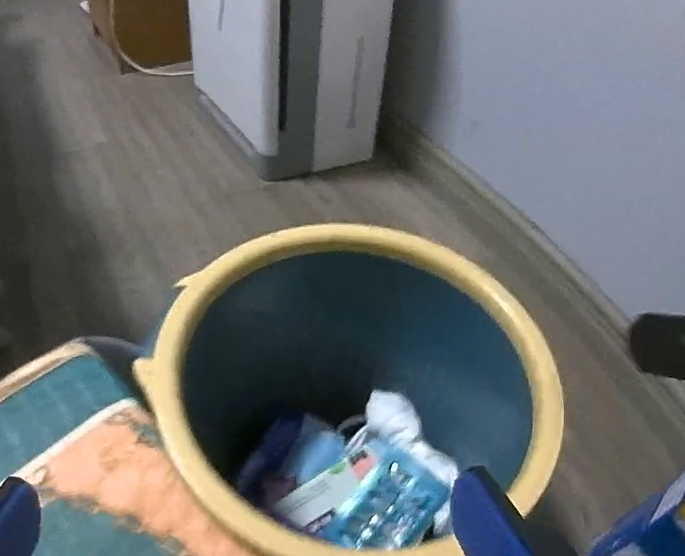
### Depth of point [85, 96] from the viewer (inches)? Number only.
44.3

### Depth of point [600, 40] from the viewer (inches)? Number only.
22.1

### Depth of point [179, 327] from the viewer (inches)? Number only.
12.2

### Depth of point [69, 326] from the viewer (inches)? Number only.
24.5

